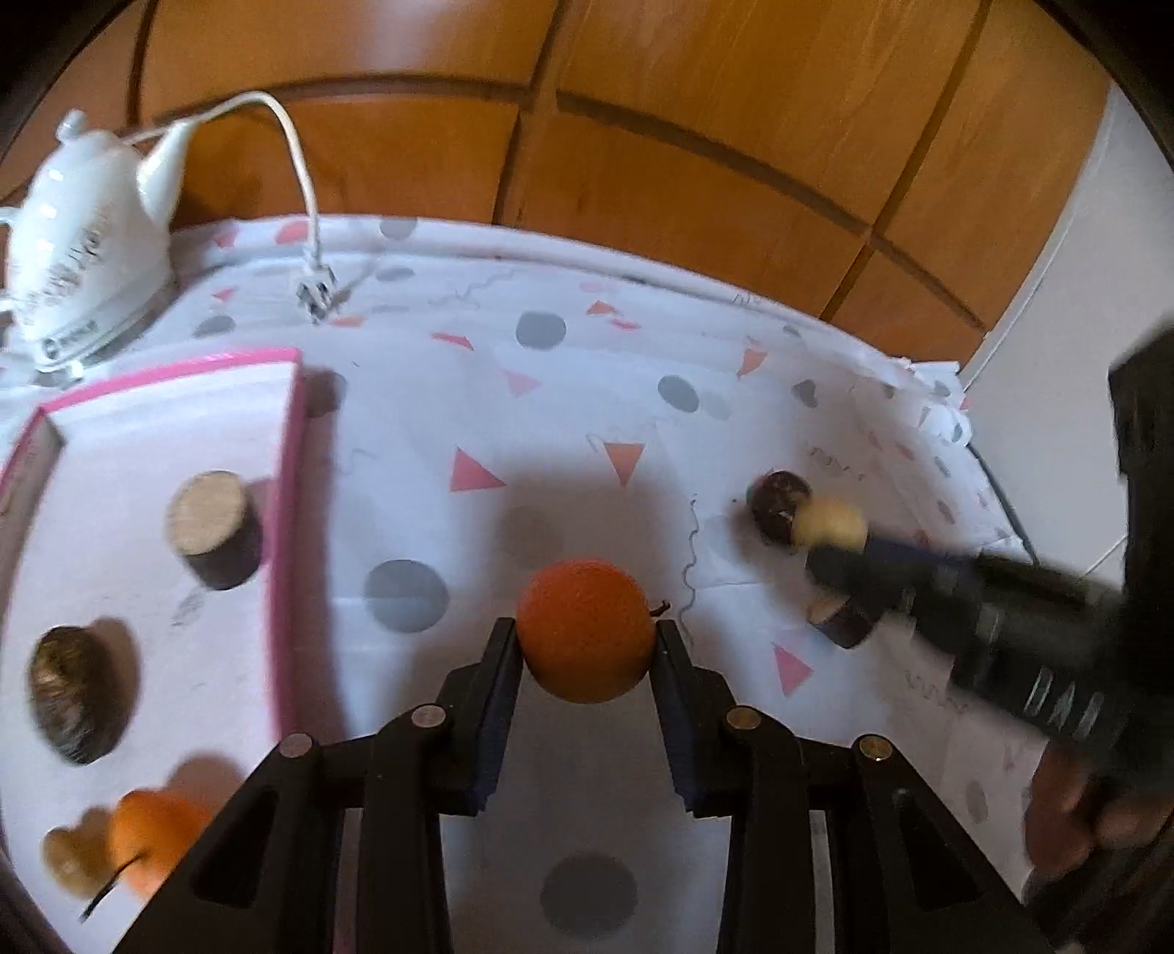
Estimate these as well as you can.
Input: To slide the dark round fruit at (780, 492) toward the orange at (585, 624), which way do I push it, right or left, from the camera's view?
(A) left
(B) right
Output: A
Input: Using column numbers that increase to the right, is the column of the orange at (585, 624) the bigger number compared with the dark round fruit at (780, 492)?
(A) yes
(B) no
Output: B
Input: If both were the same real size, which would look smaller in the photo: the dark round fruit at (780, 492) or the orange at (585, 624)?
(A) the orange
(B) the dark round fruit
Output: B
